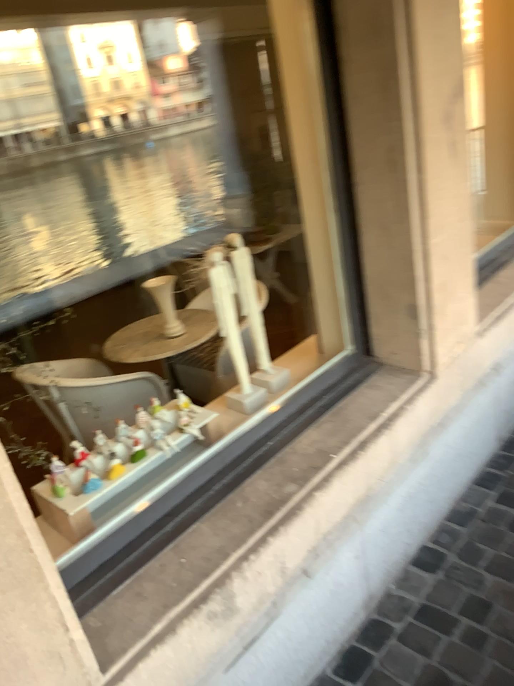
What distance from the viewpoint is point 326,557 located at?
142cm

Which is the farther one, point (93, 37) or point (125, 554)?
point (93, 37)

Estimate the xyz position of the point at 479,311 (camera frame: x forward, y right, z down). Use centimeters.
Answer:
(215, 84, -11)

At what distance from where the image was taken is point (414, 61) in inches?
56.6

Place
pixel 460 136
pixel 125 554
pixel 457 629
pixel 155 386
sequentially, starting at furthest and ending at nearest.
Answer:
1. pixel 155 386
2. pixel 460 136
3. pixel 457 629
4. pixel 125 554

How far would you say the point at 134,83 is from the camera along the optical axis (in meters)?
4.12

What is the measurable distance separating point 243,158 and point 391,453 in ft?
10.5

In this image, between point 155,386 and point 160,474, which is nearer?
point 160,474

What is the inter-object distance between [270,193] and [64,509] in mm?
3380

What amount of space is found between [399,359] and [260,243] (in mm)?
2802

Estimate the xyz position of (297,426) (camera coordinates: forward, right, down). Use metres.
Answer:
(1.60, 0.11, 0.24)

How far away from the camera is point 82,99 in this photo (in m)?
3.95

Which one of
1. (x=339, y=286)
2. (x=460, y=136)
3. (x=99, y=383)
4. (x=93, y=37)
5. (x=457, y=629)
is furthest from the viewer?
(x=93, y=37)

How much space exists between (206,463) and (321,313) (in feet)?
2.54

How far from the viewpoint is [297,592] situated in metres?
1.34

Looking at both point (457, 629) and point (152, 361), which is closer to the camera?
point (457, 629)

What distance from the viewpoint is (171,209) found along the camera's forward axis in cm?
453

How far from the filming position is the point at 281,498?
1.36m

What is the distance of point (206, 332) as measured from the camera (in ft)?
10.0

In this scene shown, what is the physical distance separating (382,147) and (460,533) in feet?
3.97

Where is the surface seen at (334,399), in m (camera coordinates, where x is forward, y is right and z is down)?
(1.71, 0.23, 0.18)

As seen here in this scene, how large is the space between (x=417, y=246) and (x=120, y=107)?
3218mm

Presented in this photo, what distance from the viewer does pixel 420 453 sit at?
1.72m
